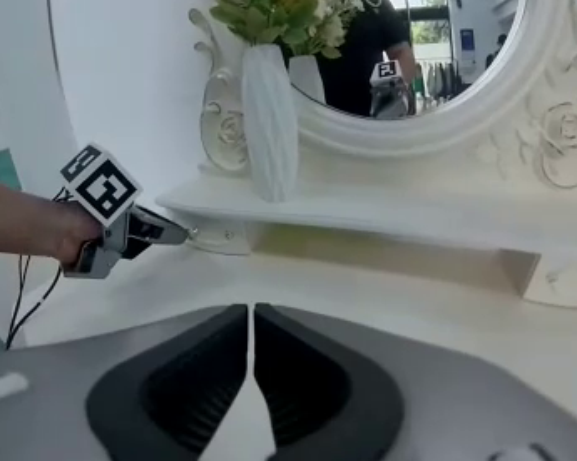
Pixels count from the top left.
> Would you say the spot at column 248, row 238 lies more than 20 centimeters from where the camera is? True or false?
True
